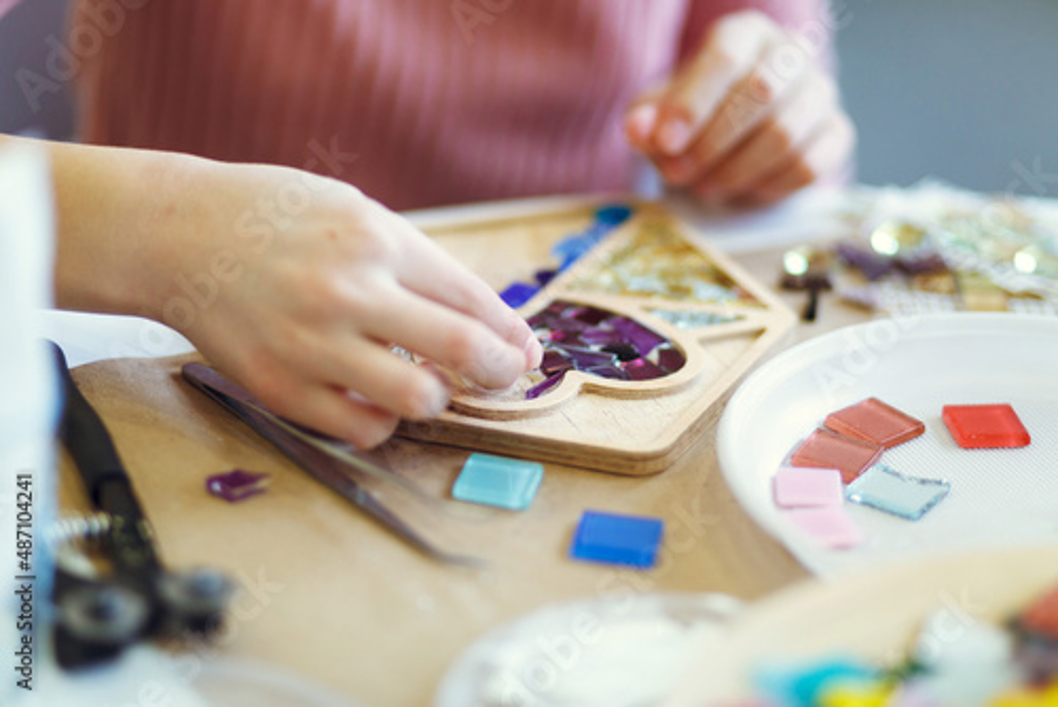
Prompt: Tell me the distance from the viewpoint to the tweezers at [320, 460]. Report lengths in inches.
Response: I'd estimate 15 in.

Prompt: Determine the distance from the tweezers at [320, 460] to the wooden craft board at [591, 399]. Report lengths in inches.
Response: 3 in

